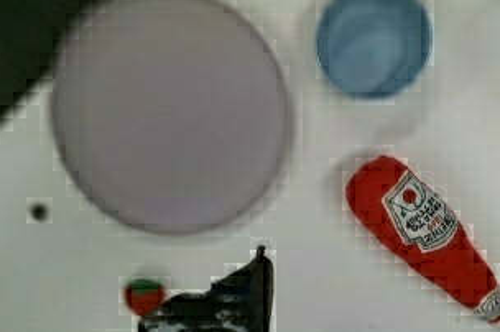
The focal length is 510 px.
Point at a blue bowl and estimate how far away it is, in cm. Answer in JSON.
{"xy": [374, 32], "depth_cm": 47.1}
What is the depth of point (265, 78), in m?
0.47
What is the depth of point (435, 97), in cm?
49.4
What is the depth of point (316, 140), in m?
0.49
